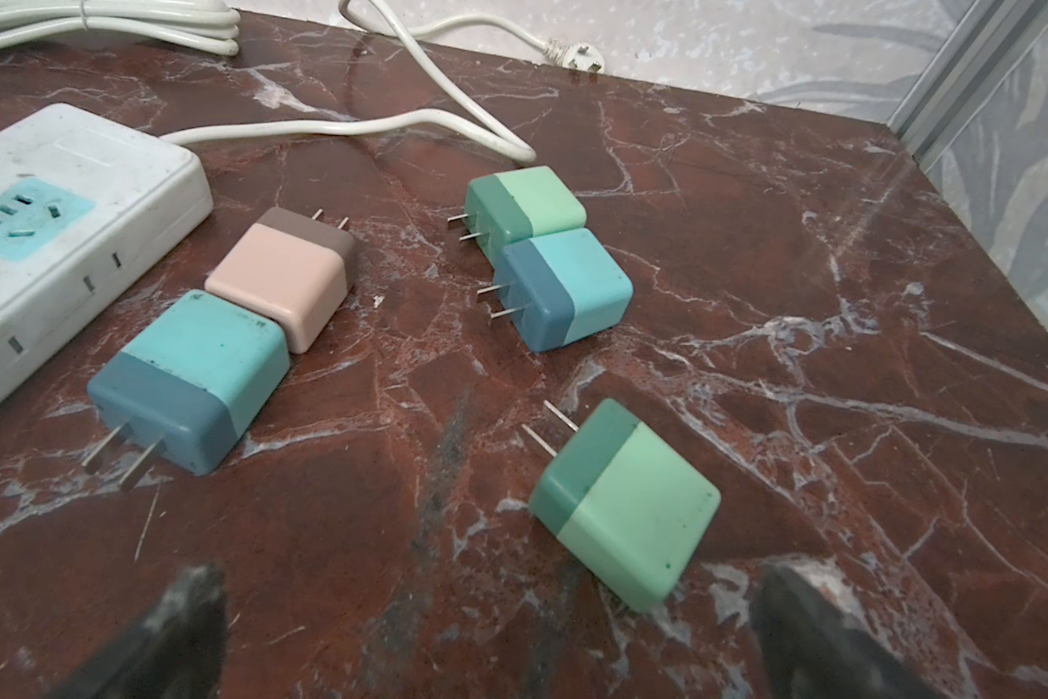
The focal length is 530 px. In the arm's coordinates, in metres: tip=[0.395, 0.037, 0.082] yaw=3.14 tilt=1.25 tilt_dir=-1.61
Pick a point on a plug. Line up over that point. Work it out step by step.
Plug: pixel (181, 392)
Spot straight below the gripper: (443, 685)
Error right in the picture ≈ -0.085 m
Error up in the picture ≈ 0.064 m
Picture right, in the arm's axes = (cos(yaw), sin(yaw)) = (cos(3.14), sin(3.14)) = (-1.000, 0.002)
Picture up, in the arm's axes = (-sin(yaw), cos(yaw)) = (-0.002, -1.000)
Move = error right × picture right + error up × picture up = -0.085 × (-1.000, 0.002) + 0.064 × (-0.002, -1.000) = (0.085, -0.064) m
Goal = tip + move = (0.395, 0.037) + (0.085, -0.064) = (0.480, -0.027) m
Length of the move = √(0.085² + (-0.064)²) = 0.106 m
Lined up already (within 0.02 m)? 0.106 ≥ 0.02, so no
